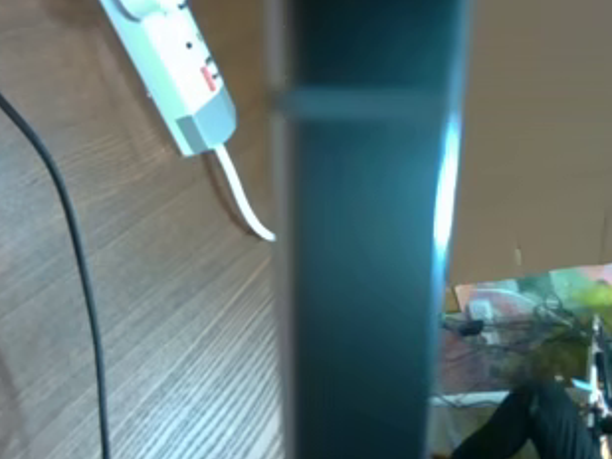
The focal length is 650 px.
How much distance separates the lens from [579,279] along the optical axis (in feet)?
7.732

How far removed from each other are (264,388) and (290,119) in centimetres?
49.8

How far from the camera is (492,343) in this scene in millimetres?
2530

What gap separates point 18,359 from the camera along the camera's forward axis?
34.7cm

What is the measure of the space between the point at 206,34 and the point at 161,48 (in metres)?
0.097

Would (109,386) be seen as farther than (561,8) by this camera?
No

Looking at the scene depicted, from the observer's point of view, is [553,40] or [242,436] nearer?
[242,436]

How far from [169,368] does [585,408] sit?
182.1 centimetres

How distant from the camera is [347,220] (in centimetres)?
4.9

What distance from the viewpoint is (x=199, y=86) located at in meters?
0.472

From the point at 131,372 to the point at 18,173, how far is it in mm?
138

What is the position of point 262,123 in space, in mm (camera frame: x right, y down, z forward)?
(-38, -94, 583)

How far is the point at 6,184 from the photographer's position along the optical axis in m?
0.359

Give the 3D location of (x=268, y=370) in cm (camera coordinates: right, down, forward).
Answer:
(-3.1, 11.8, 53.4)

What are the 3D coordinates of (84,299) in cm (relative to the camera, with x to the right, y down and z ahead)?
(-13.1, 4.2, 38.9)

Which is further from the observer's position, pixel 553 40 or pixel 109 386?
pixel 553 40

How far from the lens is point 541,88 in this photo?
2.488 feet

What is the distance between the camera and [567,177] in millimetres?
806

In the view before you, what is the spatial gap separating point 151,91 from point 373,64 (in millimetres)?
440

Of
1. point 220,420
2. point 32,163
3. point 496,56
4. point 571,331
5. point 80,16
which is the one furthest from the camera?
point 571,331

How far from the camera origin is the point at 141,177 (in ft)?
1.464

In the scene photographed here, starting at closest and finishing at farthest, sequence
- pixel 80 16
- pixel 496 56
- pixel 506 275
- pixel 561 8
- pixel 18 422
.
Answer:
pixel 18 422 → pixel 80 16 → pixel 561 8 → pixel 496 56 → pixel 506 275

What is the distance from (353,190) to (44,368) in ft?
1.159
